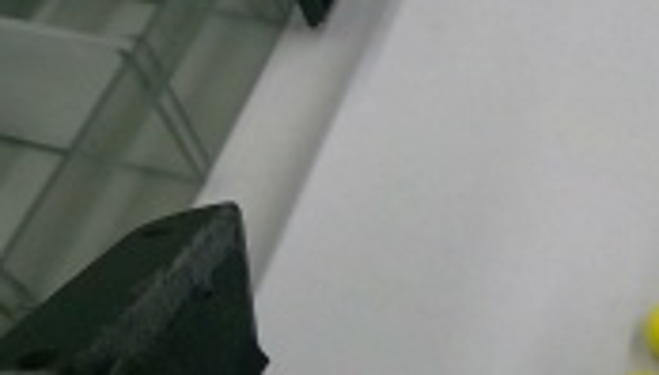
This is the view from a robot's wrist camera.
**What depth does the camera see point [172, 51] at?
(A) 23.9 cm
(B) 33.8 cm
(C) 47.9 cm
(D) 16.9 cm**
(D) 16.9 cm

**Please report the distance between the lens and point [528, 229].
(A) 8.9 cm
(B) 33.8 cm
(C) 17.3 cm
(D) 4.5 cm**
(C) 17.3 cm

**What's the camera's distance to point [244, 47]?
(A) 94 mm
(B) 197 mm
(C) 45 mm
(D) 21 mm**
(B) 197 mm

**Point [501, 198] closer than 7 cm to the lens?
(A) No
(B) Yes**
(A) No

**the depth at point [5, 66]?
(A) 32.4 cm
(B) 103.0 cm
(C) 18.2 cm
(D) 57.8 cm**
(C) 18.2 cm

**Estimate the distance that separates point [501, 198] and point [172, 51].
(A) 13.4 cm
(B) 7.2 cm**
(B) 7.2 cm

